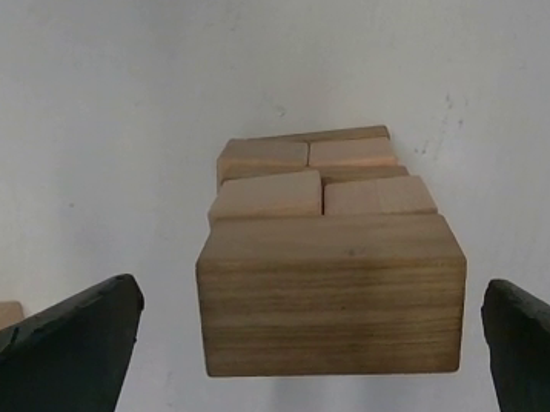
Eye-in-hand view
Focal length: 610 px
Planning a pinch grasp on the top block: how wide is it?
3.7 centimeters.
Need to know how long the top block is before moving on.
5.8 centimeters.
